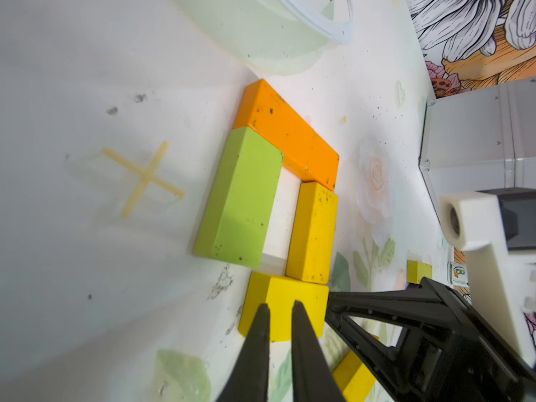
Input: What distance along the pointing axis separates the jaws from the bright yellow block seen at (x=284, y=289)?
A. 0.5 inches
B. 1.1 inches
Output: B. 1.1 inches
